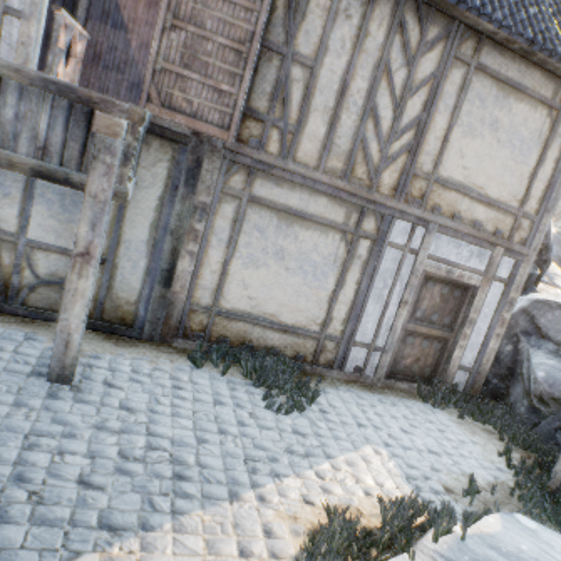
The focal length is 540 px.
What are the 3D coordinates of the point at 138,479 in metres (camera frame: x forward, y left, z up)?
(4.91, 1.23, -1.80)

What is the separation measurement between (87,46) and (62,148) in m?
7.34

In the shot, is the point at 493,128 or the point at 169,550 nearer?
the point at 169,550

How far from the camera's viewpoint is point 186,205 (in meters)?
7.93

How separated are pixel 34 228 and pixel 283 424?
4.12m

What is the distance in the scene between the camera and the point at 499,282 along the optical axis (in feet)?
29.9

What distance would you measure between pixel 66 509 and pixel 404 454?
411 cm

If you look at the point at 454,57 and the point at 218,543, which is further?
the point at 454,57

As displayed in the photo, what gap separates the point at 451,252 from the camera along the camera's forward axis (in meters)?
8.86

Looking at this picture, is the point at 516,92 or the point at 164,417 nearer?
the point at 164,417

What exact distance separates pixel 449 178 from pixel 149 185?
451cm

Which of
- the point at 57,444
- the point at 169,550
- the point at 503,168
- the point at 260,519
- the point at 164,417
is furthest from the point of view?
the point at 503,168

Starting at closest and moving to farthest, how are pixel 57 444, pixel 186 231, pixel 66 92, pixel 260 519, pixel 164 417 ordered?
pixel 260 519 < pixel 57 444 < pixel 66 92 < pixel 164 417 < pixel 186 231

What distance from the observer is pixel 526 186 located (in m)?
8.81

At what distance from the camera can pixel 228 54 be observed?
23.9ft

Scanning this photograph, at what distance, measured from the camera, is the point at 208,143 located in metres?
7.82

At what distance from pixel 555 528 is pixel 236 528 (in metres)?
4.01

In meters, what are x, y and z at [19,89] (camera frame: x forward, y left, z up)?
(5.70, 2.34, 1.72)

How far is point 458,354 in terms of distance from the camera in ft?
30.5

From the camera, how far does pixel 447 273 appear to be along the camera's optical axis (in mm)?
8909

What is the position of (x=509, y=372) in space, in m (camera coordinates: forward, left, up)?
(10.17, -4.68, -1.88)

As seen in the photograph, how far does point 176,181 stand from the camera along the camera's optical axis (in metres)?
7.83

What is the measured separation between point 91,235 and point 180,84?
2.53 meters
